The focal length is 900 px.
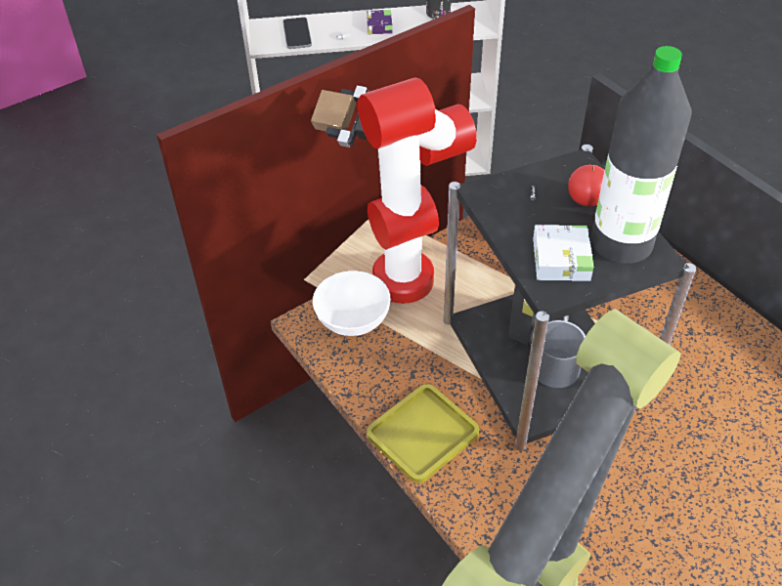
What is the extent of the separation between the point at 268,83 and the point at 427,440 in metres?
2.182

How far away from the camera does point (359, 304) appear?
1.635 m

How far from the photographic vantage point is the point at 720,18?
139.89 inches

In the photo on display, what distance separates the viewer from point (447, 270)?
1.503 m

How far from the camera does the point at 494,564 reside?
869mm

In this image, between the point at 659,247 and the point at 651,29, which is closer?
the point at 659,247

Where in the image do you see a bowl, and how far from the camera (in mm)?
(351, 303), 1637 mm

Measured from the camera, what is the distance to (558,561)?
116.4 cm

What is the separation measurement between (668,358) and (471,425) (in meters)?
0.586

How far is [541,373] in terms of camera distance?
4.868 feet

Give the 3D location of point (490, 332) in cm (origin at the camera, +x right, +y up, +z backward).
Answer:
(17.3, -6.9, -157.2)

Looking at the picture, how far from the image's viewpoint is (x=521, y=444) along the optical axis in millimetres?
1419

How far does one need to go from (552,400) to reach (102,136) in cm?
219.9

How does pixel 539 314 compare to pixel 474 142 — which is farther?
pixel 474 142

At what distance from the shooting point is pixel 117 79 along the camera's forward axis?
131.63 inches

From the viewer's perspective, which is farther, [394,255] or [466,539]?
[394,255]

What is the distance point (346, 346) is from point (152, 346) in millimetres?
1097

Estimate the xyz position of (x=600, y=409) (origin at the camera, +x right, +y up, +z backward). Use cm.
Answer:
(21.1, -11.7, -90.6)
